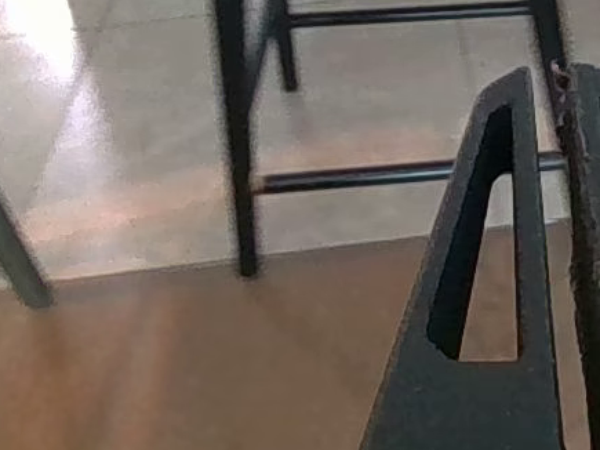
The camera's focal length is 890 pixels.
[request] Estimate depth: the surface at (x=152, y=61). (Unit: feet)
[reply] It's roughly 4.9 ft from the lens.
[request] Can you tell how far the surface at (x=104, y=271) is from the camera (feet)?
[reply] Looks like 3.8 ft.
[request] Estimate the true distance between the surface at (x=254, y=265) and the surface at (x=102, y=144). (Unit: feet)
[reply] That's roughly 1.2 ft.
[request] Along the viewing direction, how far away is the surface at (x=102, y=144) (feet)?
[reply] 4.4 ft, roughly.
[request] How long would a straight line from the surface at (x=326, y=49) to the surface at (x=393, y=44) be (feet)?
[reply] Somewhere around 0.4 ft.
